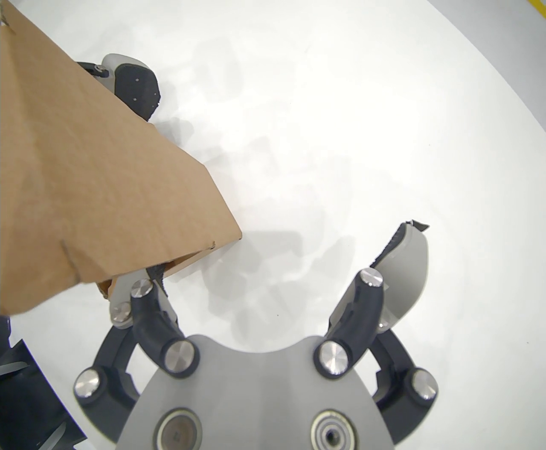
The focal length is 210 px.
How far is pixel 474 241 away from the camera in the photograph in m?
0.174

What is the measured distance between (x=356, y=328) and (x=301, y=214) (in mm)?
131

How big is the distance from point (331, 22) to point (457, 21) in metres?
0.132

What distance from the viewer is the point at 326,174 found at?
0.622ft

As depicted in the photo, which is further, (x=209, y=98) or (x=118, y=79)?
(x=209, y=98)

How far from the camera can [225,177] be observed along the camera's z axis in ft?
0.652

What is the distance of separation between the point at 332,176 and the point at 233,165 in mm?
94

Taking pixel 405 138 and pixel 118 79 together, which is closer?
pixel 118 79

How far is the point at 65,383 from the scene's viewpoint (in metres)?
0.207

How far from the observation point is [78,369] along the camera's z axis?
0.206 metres

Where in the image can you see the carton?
(94,192)

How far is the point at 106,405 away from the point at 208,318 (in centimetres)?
14.9

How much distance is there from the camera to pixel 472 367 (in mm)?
169

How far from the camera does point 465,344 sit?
171mm

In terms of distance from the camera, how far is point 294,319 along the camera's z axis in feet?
0.615

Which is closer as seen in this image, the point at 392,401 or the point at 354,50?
the point at 392,401

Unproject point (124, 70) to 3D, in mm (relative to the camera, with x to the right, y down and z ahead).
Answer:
(-111, -112, 148)

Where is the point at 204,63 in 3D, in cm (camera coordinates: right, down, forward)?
(-6.7, -15.7, 20.5)

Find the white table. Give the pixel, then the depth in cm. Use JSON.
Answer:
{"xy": [342, 107], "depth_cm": 19.1}
